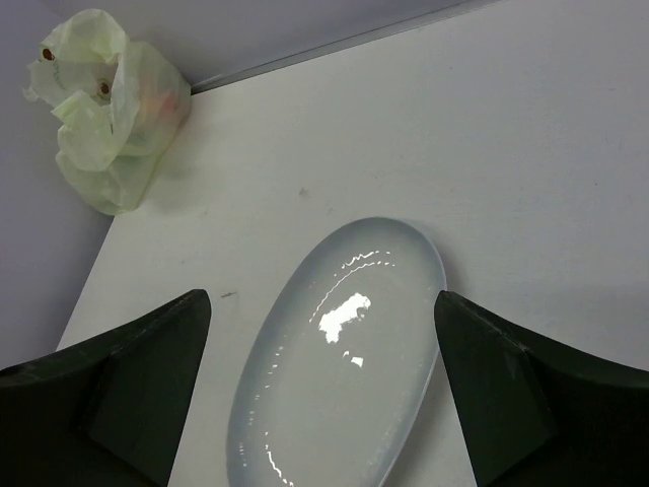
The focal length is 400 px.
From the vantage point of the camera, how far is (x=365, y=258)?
0.429 m

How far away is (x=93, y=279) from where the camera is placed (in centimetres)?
74.7

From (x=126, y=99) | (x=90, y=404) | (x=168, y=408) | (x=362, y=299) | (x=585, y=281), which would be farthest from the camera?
(x=126, y=99)

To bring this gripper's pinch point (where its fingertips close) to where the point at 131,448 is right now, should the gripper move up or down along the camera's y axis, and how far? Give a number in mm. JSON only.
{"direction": "down", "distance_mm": 26}

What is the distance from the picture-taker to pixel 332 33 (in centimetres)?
65.0

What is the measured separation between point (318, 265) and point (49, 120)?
25.42 inches

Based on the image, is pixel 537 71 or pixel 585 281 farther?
pixel 537 71

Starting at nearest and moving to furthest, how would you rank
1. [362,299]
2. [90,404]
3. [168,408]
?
[90,404]
[168,408]
[362,299]

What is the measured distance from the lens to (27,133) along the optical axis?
0.719 metres

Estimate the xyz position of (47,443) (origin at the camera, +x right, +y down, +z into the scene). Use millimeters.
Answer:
(-44, 32, 63)

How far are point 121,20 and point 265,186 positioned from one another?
0.467 meters

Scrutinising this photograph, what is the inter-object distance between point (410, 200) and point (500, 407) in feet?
1.175

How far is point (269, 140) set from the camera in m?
0.622

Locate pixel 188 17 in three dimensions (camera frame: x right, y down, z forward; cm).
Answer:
(-23.2, -39.1, 69.0)

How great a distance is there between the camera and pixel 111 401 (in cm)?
8.1

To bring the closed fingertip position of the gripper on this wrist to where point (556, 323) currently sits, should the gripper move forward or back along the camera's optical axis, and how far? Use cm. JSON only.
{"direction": "forward", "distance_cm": 16.7}

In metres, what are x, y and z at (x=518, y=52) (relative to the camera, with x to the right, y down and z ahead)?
(0.221, -0.211, 0.441)

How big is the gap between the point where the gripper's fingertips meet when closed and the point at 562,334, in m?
0.254

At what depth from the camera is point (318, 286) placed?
443mm

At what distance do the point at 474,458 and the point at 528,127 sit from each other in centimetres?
37.4

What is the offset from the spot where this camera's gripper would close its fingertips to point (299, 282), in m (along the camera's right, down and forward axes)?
(-0.024, 0.024, 0.297)

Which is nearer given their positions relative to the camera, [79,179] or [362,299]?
[362,299]

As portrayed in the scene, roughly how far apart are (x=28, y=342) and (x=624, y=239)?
35.70 inches

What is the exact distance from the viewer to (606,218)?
326 mm

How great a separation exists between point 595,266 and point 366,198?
238 mm

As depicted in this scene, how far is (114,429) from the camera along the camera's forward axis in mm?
82

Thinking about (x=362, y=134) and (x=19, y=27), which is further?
(x=19, y=27)
